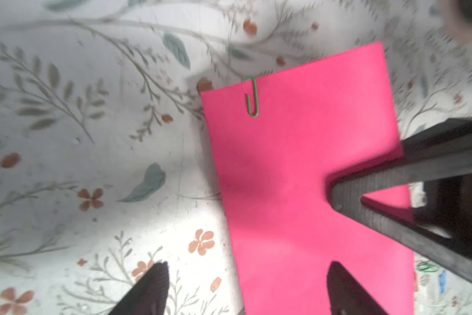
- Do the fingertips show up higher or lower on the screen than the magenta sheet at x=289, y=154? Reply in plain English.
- The fingertips are lower in the photo.
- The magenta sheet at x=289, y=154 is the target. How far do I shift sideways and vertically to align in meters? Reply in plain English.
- 0.023 metres to the right and 0.030 metres up to line up with the magenta sheet at x=289, y=154.
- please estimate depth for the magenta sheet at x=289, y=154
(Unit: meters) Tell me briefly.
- Roughly 0.120 metres.
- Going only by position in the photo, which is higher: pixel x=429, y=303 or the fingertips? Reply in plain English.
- The fingertips are higher in the photo.
